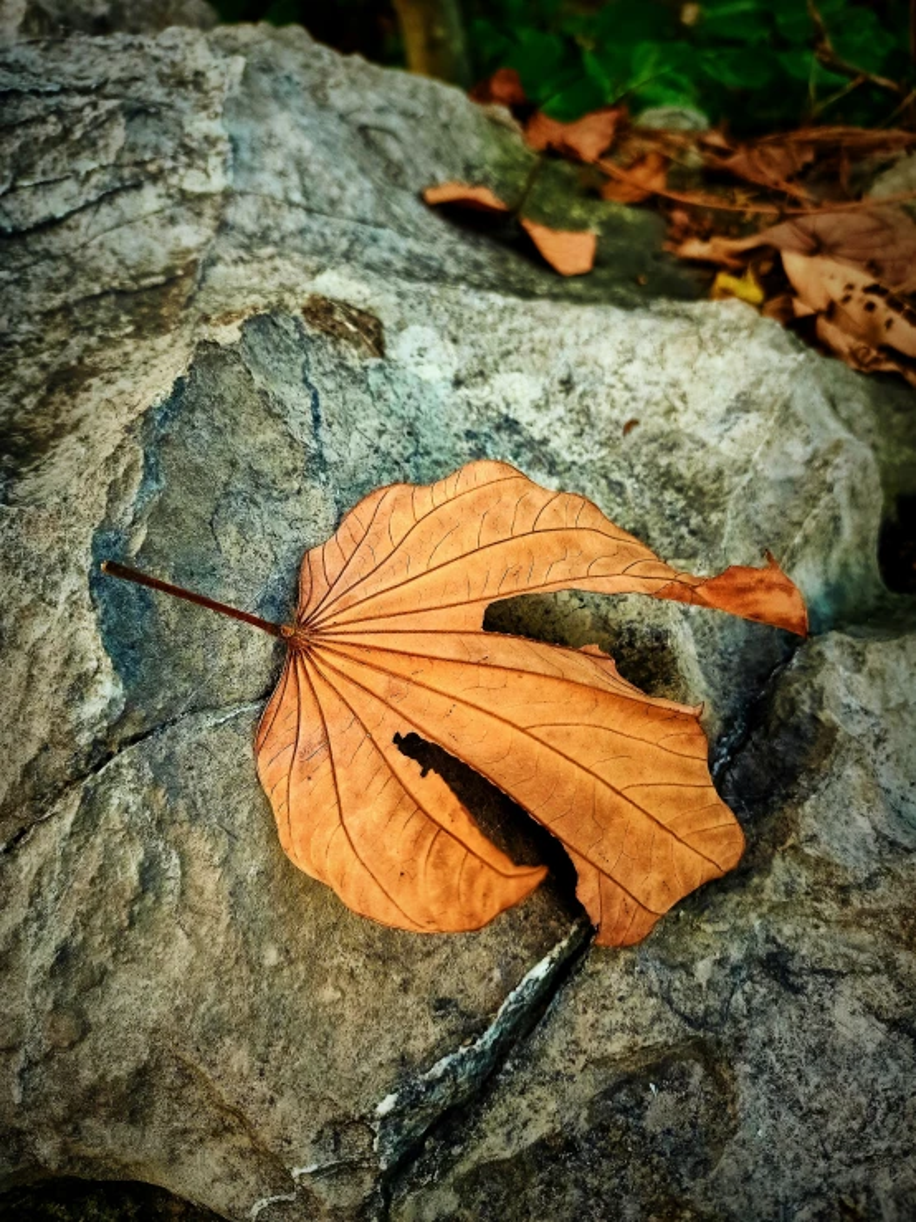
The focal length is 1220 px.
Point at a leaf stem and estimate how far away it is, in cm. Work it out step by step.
Position in the image: (190, 597)
Opposite edges: (101, 563), (288, 634)
Size in pixels = sqrt((288 - 101)^2 + (634 - 563)^2) = 200 px
Actual size ≈ 5.3 cm
Depth = focal length * actual size / size in pixels = 1220 * 5.3 / 200 = 32.3 cm
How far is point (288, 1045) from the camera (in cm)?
33.4
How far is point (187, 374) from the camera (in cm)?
38.2
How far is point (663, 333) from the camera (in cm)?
45.1
